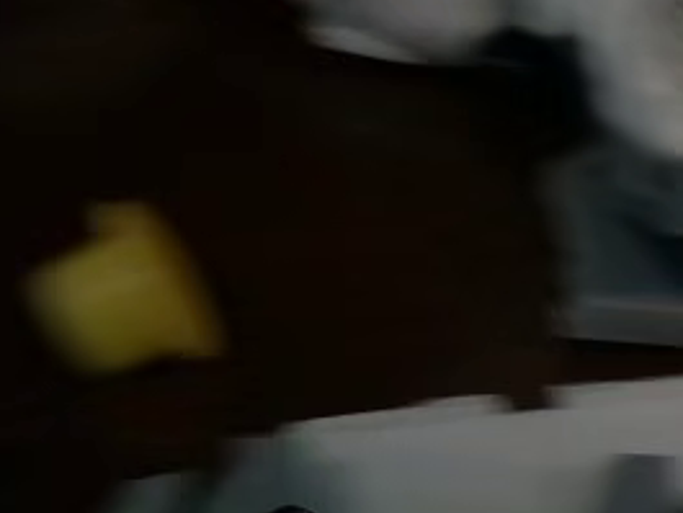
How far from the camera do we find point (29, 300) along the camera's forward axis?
216 mm

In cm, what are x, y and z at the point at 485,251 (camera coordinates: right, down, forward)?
(3.0, -0.1, 21.9)

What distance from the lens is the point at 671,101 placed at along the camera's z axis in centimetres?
19.9

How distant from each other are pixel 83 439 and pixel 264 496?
4.2 centimetres

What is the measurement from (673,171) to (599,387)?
4.1cm

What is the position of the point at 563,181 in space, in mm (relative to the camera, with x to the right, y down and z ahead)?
(45, -15, 213)

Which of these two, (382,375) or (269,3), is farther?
(269,3)

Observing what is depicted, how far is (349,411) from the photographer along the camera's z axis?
193 millimetres

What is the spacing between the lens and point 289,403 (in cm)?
19.6

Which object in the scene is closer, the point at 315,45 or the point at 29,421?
the point at 29,421

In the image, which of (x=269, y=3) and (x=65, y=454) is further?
(x=269, y=3)

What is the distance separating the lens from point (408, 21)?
0.251 metres

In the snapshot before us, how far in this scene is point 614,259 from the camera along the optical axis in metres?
0.196

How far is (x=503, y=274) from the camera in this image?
0.705 ft

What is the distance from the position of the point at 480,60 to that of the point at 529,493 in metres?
0.118

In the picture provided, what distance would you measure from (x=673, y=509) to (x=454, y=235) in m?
0.082

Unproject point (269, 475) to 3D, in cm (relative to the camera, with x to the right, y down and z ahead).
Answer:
(-1.1, 3.5, 16.9)

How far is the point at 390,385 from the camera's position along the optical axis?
0.197 metres

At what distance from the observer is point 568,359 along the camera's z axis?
19.8 centimetres
